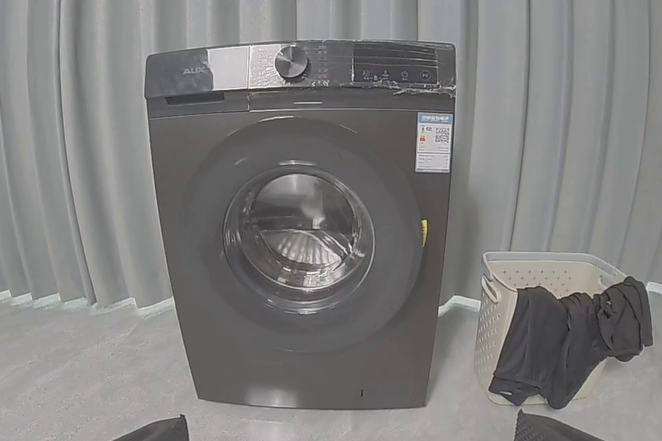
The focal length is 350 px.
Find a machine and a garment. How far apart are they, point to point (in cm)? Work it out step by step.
Machine: at (301, 159), depth ≈ 61.2 cm
Garment: at (558, 339), depth ≈ 70.2 cm
Gap in the image plane ≈ 66.6 cm
Depth gap = 70.2 - 61.2 = 9.0 cm
Total distance = sqrt(gap in the image plane^2 + depth gap^2) = sqrt(66.6^2 + 9.0^2) = 67.2 cm
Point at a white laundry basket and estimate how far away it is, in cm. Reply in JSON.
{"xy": [509, 271], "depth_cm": 94.9}
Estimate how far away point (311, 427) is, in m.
0.794
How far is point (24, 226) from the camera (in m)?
1.179
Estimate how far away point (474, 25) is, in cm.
104.0
